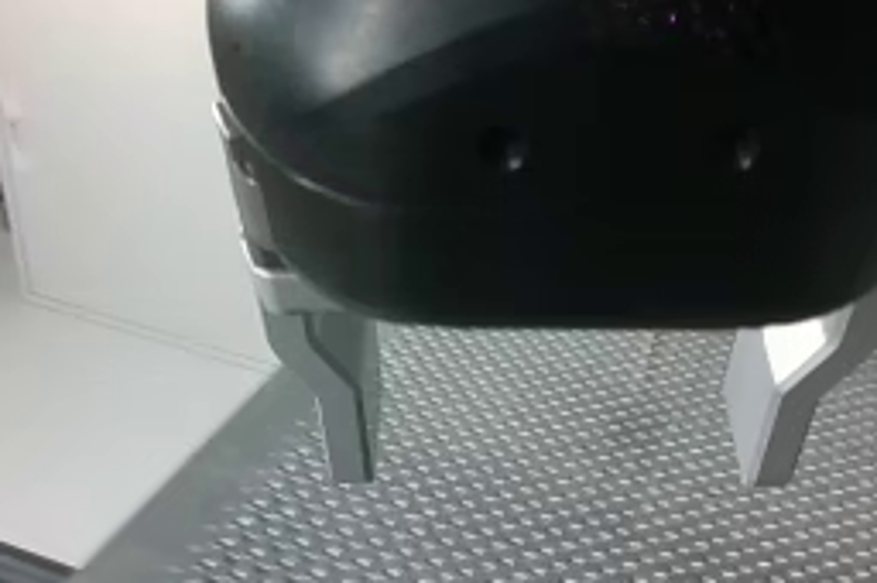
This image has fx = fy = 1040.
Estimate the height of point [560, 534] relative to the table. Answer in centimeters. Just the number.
0.0
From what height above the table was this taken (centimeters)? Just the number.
44.7
